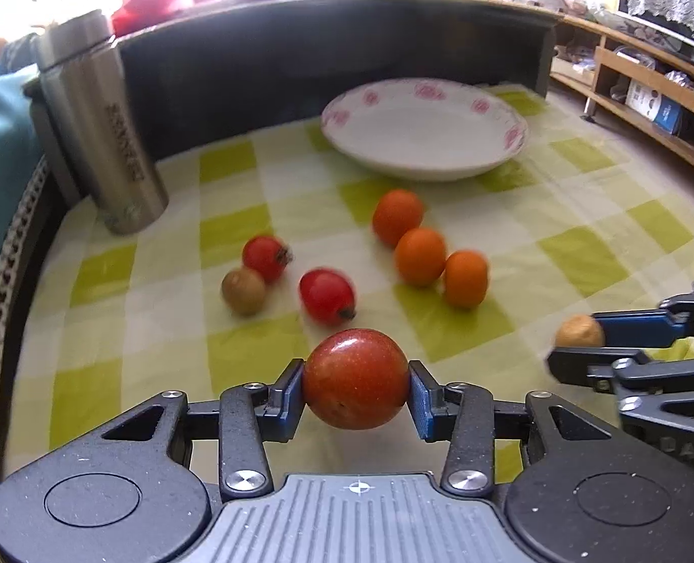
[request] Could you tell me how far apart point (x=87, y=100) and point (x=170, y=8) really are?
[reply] That's roughly 41.7 centimetres.
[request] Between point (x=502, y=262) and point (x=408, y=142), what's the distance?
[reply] Best guess: 15.1 centimetres.
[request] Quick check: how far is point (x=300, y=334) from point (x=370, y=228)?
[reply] The distance is about 9.5 centimetres.
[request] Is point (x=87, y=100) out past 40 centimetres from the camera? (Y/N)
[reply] N
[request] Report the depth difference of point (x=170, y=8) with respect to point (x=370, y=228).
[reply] Around 18.1 centimetres deeper.
